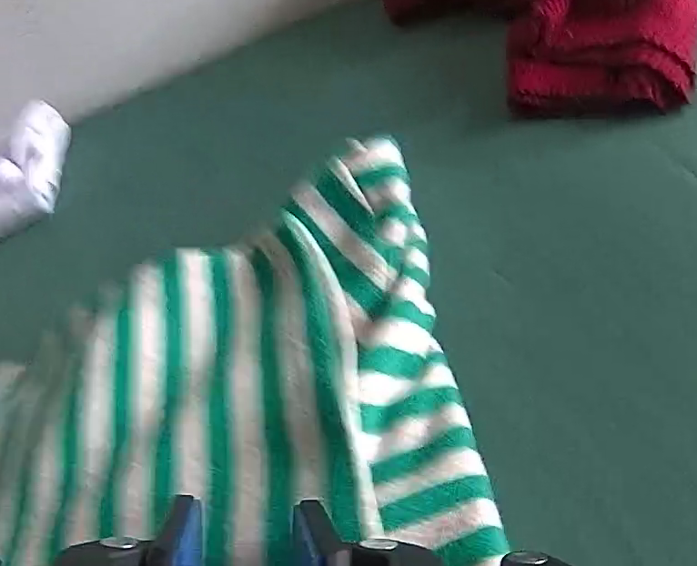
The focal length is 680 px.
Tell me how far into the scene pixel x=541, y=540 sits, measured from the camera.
158 mm
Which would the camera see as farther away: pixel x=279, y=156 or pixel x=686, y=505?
pixel x=279, y=156
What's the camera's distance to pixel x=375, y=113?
343 mm
